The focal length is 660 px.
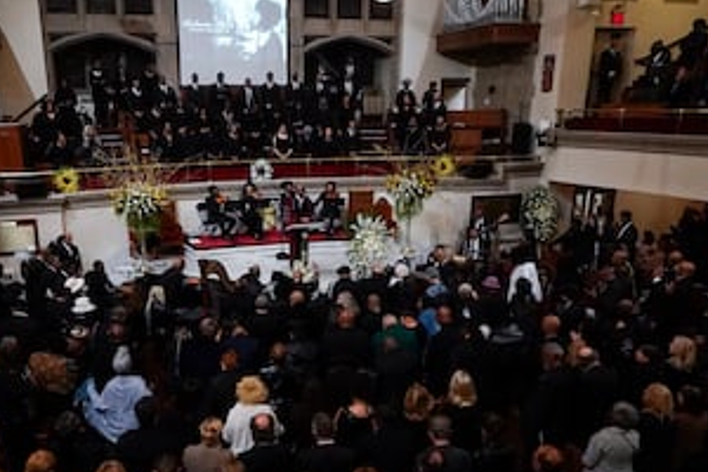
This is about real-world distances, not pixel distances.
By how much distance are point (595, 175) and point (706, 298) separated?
5.64 metres

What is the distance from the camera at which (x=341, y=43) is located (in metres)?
17.6

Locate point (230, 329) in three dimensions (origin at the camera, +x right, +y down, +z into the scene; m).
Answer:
(-1.10, 0.82, 5.64)

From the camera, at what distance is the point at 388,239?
11.6 metres

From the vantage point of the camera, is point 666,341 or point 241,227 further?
point 241,227

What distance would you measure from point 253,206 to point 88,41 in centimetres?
688

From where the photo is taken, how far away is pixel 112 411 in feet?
14.4

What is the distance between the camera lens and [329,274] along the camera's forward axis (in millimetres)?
11769

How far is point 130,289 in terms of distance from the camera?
23.7ft

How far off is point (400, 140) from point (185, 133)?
4.65 metres

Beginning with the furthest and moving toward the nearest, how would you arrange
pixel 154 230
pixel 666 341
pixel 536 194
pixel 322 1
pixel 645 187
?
pixel 322 1 → pixel 536 194 → pixel 645 187 → pixel 154 230 → pixel 666 341

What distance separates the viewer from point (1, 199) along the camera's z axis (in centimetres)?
1010

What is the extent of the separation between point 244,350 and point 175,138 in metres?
8.23

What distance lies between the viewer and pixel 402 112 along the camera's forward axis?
47.4ft

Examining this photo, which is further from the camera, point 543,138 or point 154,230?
point 543,138

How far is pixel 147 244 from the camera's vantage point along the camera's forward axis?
10.8 m

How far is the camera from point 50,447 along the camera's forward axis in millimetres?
3825

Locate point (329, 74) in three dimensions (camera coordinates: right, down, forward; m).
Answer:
(-0.64, -3.62, 15.38)

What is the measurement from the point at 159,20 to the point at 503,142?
8189 mm

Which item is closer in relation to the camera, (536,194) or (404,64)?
(536,194)

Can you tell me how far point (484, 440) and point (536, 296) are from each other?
4280mm

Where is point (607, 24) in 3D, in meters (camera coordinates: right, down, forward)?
(5.08, -4.24, 14.57)

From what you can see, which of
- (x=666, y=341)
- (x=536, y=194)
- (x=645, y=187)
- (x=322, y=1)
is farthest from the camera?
(x=322, y=1)
